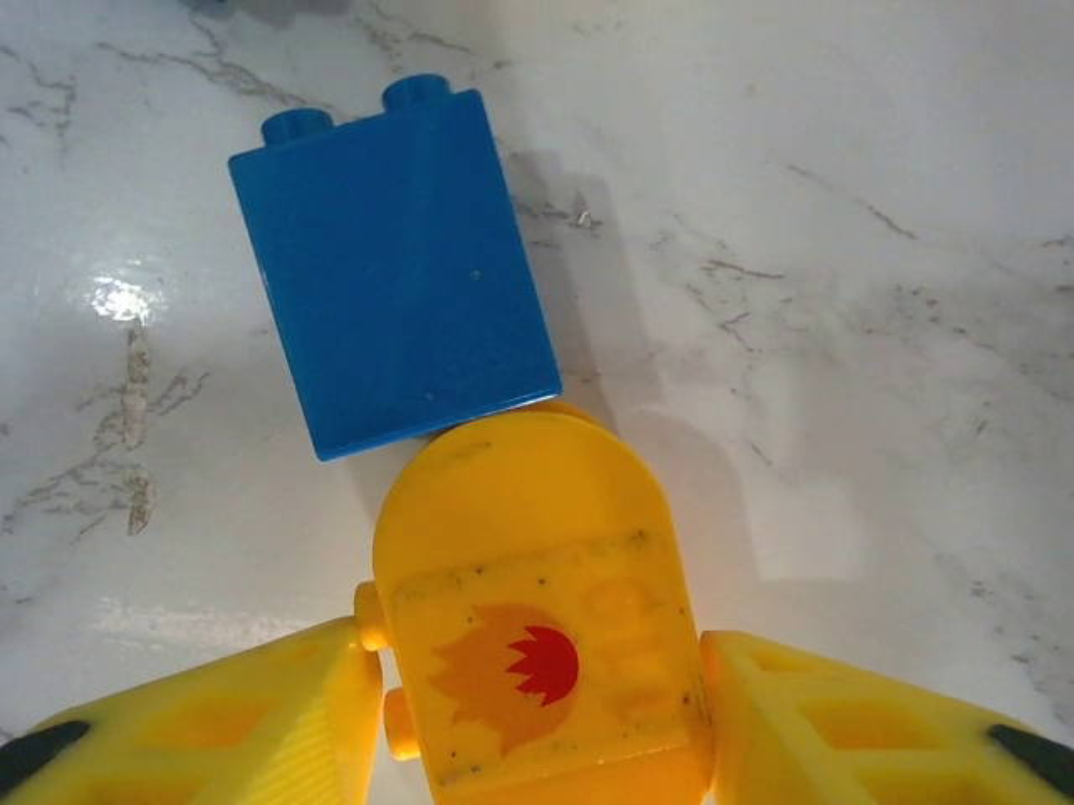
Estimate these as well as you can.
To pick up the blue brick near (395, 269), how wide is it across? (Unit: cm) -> 3.1 cm
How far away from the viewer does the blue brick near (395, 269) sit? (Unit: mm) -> Approximately 78 mm.
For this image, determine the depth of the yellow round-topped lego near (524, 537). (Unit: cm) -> Roughly 8.0 cm from the viewpoint.
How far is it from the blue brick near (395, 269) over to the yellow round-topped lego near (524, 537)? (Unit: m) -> ~0.036 m
